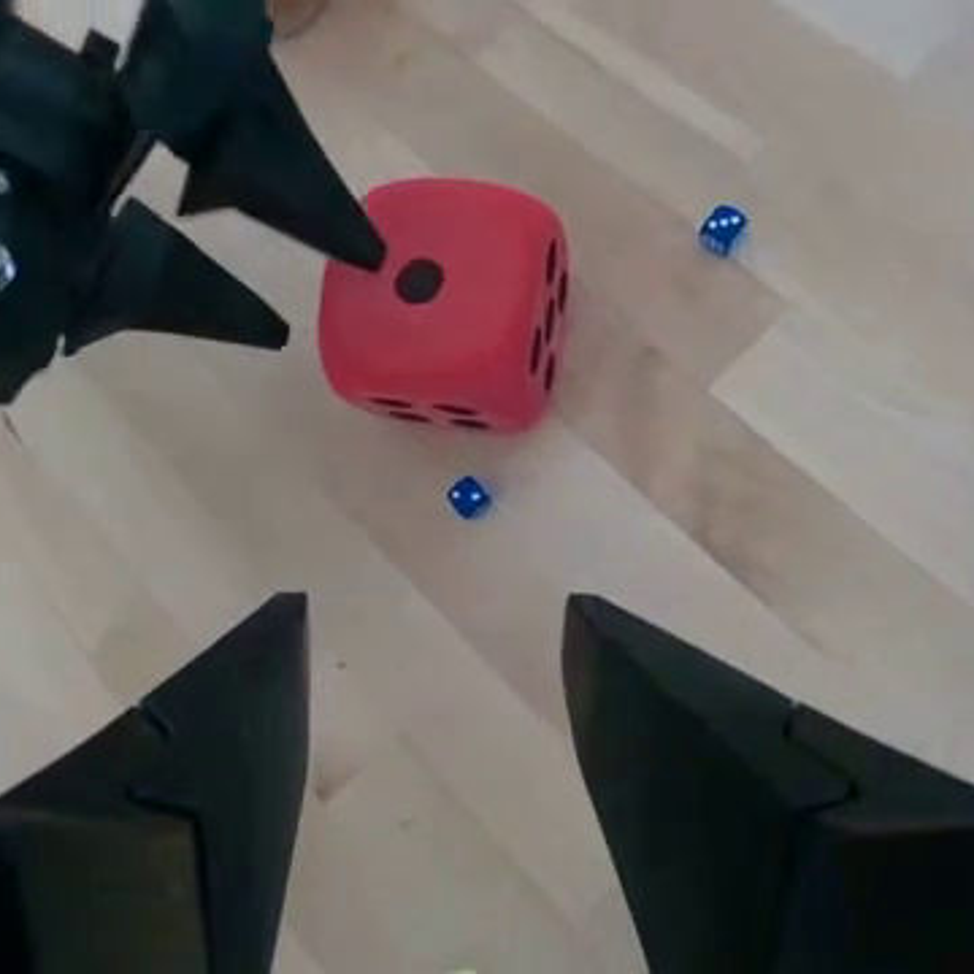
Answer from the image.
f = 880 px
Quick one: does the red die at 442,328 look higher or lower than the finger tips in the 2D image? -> In the 2D image, the red die at 442,328 appears higher than the finger tips.
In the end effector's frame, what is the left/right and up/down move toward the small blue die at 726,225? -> The gripper should go 13.3 cm right and 2.9 cm up.
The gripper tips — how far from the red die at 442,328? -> 20.6 cm, roughly.
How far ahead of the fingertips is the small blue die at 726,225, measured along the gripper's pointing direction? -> Estimated 26.5 cm.
